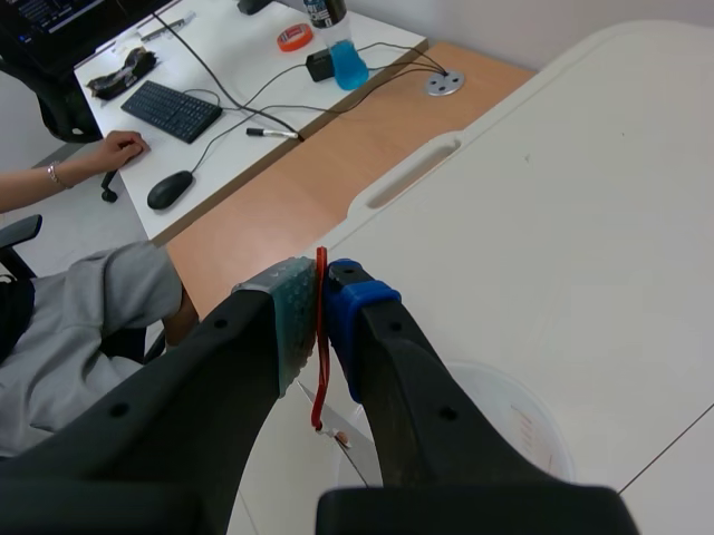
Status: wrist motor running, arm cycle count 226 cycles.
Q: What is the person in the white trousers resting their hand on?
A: The desk, but the trousers are grey.
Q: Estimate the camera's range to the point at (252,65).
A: ~1.117 metres
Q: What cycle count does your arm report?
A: My arm reports a count of 226 cycles.
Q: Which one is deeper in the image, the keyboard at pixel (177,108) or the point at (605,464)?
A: the keyboard at pixel (177,108)
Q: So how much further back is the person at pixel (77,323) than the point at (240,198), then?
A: ~0.172 metres
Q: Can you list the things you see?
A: Keyboard, mouse, bottle, tape roll, marker, cables, seated person, red wire.
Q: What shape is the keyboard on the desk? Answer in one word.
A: Rectangular
